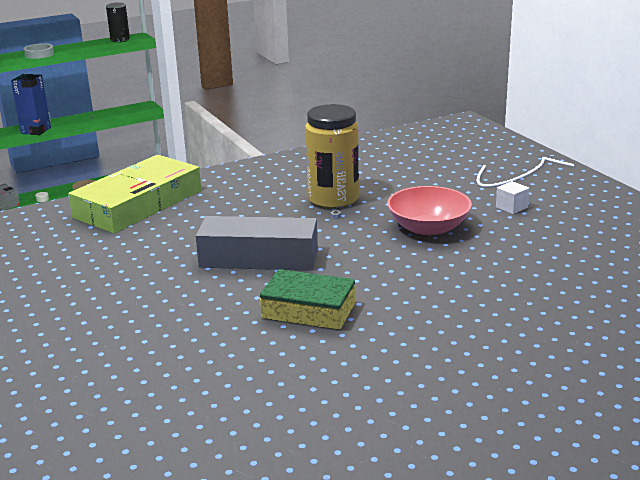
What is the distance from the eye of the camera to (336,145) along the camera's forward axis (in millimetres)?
1285

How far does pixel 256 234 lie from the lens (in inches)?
45.91

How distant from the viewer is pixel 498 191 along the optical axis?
4.292 feet

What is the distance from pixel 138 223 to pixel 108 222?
0.05 m

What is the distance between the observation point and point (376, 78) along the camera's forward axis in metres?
4.43

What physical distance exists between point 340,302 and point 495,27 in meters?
4.45

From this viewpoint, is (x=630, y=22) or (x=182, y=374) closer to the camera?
(x=182, y=374)

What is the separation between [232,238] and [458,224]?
30.2 centimetres

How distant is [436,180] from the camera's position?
141.4 cm

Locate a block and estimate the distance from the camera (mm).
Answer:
(257, 243), 1164 mm

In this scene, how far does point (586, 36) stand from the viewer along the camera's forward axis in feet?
4.95

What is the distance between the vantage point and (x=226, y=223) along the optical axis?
3.926 ft

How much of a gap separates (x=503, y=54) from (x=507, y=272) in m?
3.76

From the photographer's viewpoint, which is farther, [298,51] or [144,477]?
[298,51]

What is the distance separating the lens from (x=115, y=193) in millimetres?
1306

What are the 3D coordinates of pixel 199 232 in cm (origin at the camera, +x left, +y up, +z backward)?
(15.2, 0.9, -117.6)

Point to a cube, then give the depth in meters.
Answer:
(512, 197), 1.291 meters

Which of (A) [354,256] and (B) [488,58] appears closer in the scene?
(A) [354,256]

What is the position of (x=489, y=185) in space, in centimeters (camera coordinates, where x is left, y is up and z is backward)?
(-25.1, 8.1, -138.3)
